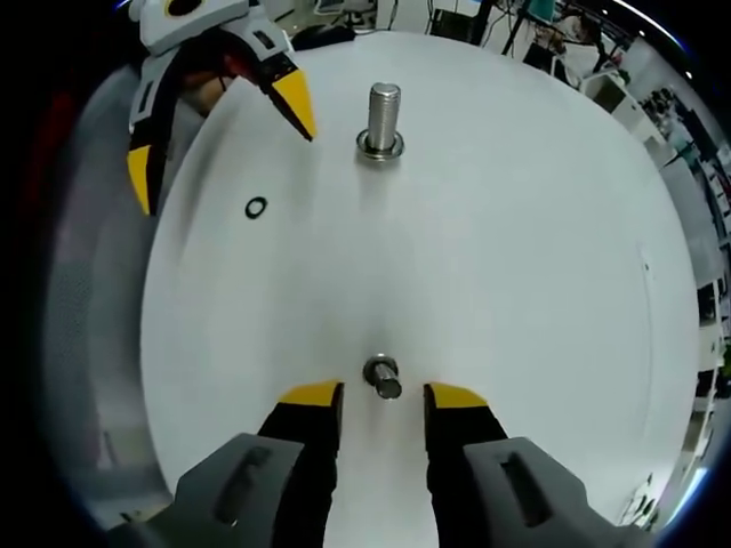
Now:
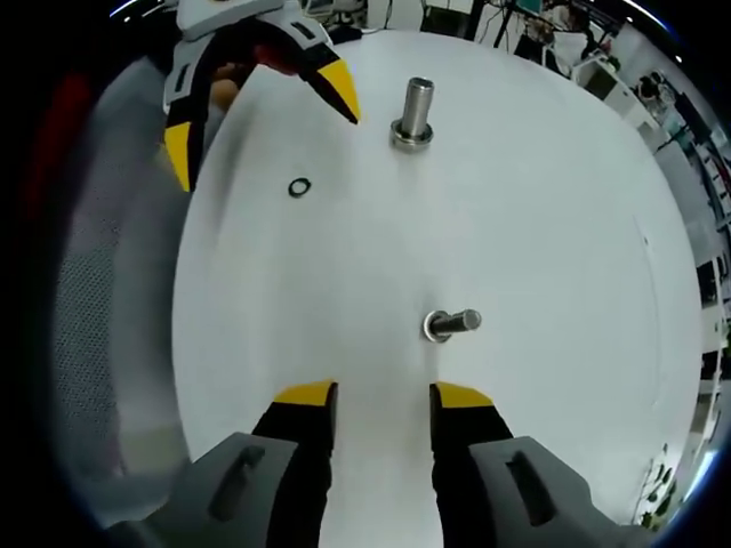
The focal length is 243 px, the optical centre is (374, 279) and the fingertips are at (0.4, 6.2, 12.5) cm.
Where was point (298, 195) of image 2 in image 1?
[255, 216]
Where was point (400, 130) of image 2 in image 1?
[366, 144]
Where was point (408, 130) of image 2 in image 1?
[374, 144]
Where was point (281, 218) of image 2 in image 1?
[238, 240]
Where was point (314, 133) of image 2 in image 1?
[280, 147]
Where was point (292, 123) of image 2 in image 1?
[262, 135]
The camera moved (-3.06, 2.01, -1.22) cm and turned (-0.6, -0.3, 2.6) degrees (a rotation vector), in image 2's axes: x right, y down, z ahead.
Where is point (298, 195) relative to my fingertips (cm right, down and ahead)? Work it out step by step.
Same point in image 1: (255, 216)
Lens distortion: too large to triangulate
Depth ≈ 17.4 cm
Right of the camera ≈ -5.9 cm
Down from the camera ≈ -6.5 cm
From the fingertips = (right, down, depth) - fingertips = (-5.9, -6.5, 17.4) - (0.4, 6.2, 12.5) = (-6.3, -12.7, 4.9) cm
Between the fingers? no
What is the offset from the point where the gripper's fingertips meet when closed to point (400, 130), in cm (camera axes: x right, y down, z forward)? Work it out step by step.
Same point in image 1: (366, 144)
Lens distortion: too large to triangulate
Depth ≈ 17.4 cm
Right of the camera ≈ 2.2 cm
Down from the camera ≈ -12.4 cm
From the fingertips = (right, down, depth) - fingertips = (2.2, -12.4, 17.4) - (0.4, 6.2, 12.5) = (1.8, -18.6, 4.9) cm
Between the fingers? no
